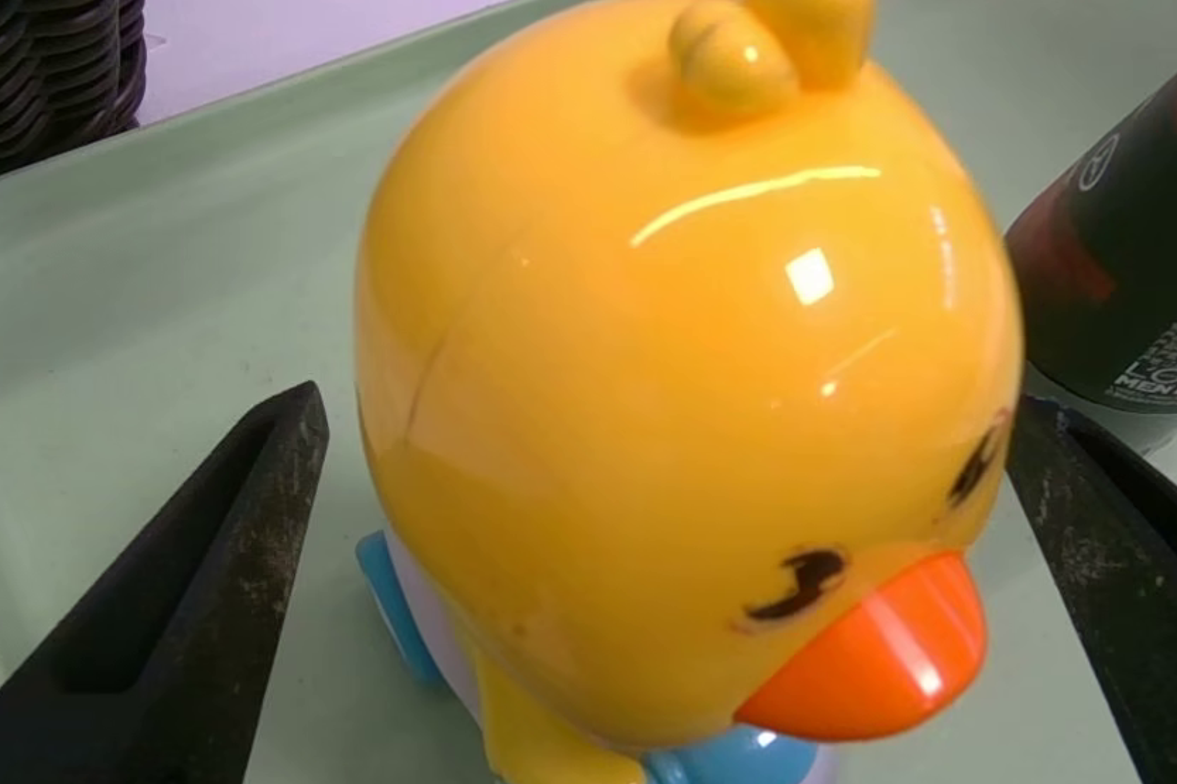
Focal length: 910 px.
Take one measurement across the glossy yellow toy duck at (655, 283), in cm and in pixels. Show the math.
Physical size ≈ 5.4 cm
Edge pixels: (549, 20), (839, 739)
Size in the image = √((839 − 549)² + (739 − 20)²) = 775 px
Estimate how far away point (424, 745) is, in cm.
14.8
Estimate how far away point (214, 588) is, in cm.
8.2
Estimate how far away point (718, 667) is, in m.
0.061
